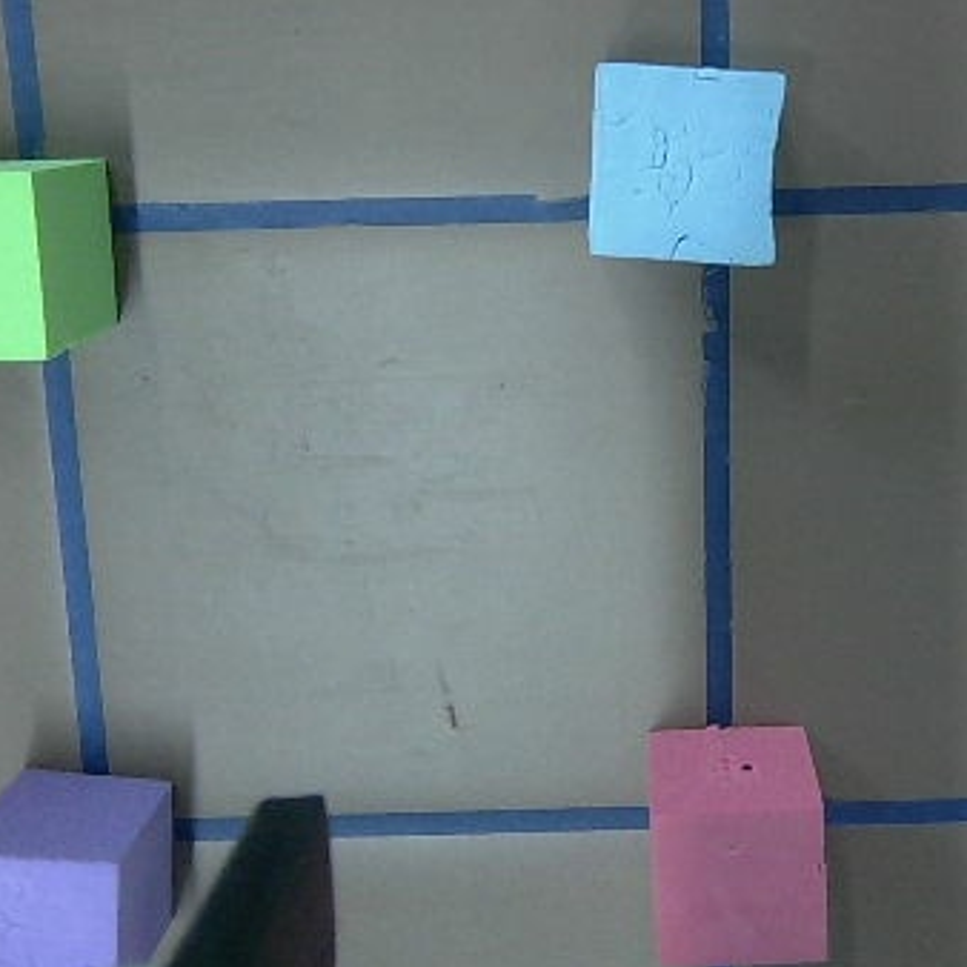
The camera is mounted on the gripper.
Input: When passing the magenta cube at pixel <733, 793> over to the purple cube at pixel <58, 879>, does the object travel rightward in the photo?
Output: no
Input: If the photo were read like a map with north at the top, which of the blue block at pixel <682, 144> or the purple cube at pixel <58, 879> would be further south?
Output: the purple cube
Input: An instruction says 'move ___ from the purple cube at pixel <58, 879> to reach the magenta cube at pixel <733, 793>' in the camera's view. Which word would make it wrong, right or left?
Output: left
